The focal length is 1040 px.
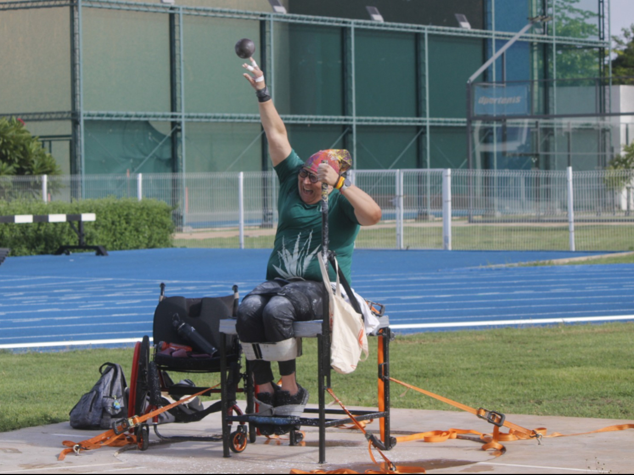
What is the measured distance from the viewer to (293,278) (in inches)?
224

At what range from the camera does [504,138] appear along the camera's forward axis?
38.1m

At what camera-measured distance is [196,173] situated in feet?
123

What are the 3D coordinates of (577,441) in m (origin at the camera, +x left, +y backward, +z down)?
(-1.45, -5.80, 1.14)

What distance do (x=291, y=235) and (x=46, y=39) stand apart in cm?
3148

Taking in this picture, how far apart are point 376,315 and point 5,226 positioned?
68.5 ft

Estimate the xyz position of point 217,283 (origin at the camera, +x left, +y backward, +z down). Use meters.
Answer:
(1.71, -17.66, 0.78)

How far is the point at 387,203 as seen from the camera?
28.1m

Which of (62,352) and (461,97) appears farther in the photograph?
(461,97)

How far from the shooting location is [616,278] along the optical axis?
16969 mm

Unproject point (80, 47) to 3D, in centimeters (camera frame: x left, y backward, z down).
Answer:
(784, -3433, -630)

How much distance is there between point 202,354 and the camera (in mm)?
5986

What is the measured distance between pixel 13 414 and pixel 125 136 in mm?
29857

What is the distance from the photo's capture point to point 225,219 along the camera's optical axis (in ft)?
103

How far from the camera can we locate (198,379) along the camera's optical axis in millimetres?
8694

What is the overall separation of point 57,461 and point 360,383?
3392 mm

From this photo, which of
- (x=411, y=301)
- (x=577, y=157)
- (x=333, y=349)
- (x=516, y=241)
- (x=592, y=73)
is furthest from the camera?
(x=592, y=73)

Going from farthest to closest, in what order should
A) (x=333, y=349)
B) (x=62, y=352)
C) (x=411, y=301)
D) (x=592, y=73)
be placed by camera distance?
(x=592, y=73), (x=411, y=301), (x=62, y=352), (x=333, y=349)

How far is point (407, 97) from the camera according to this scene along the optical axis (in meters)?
43.5

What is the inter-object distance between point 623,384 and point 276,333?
3.66 meters

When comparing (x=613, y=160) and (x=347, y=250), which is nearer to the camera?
(x=347, y=250)

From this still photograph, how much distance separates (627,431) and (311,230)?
220cm

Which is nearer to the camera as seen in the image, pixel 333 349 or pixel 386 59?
pixel 333 349
